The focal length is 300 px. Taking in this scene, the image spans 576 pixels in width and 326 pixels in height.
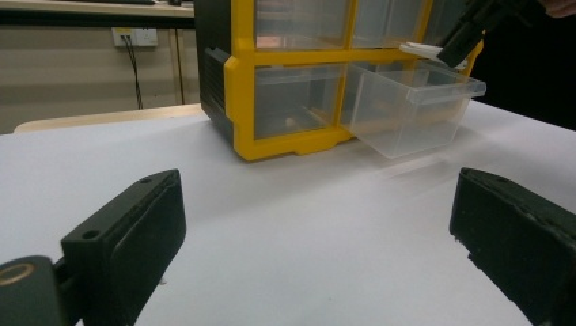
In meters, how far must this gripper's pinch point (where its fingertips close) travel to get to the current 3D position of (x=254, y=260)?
0.128

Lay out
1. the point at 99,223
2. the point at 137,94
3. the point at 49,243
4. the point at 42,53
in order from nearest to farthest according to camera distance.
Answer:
the point at 99,223 < the point at 49,243 < the point at 42,53 < the point at 137,94

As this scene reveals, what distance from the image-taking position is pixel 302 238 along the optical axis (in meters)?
0.241

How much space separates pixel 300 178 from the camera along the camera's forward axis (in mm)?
317

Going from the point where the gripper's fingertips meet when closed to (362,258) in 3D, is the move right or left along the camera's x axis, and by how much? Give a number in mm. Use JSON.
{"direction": "right", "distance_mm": 47}

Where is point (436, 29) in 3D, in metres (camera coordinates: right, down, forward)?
(0.200, -0.181, 0.395)

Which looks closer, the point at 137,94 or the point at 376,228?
the point at 376,228

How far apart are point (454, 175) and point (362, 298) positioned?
0.731 feet

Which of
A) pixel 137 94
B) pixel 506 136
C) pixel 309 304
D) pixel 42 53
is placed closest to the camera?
pixel 309 304

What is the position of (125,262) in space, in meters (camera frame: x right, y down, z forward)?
(-0.035, 0.022, 0.064)

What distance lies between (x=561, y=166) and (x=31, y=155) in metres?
0.642

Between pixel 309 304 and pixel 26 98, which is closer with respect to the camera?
pixel 309 304

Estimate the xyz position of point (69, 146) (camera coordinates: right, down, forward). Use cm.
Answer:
(-25.3, -2.0, 33.9)

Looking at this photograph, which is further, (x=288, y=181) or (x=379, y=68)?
(x=379, y=68)

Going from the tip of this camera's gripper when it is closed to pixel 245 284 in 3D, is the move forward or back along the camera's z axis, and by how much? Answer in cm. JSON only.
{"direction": "forward", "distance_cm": 8.6}

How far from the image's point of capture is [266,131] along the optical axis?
33.4cm

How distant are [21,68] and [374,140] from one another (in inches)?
59.75

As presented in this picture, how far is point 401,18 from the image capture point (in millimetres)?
358

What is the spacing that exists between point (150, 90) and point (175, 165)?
134.0 centimetres

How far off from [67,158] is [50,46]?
1.256 meters

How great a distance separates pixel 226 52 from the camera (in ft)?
0.944

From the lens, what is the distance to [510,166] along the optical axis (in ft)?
1.234

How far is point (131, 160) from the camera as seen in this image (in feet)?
1.058

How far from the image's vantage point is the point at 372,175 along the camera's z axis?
33.2cm

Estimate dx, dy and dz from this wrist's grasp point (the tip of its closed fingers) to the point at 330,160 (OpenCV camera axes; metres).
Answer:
(0.042, -0.010, 0.242)

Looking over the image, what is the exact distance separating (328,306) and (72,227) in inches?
8.12

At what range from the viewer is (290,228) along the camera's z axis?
9.81 inches
